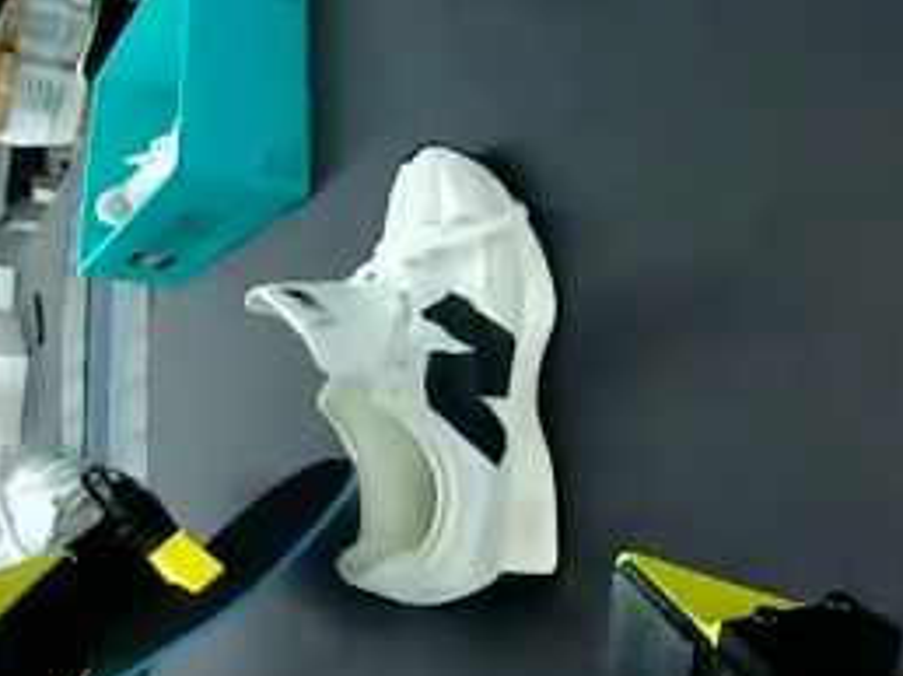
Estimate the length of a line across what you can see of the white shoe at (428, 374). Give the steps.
Actual size ≈ 20.9 cm
Opposite edges: (382, 243), (499, 576)
Apparent size = √((499 - 382)² + (576 - 243)²) = 353 px
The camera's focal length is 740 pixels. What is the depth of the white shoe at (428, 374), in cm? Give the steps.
Depth = focal length × actual size / apparent size = 740 × 20.9 / 353 = 43.8 cm
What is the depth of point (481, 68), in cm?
51.6
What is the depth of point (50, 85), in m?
2.752
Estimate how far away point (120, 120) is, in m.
0.982
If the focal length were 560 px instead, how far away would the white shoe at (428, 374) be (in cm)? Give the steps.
Depth = focal length × actual size / apparent size = 560 × 20.9 / 353 = 33.2 cm
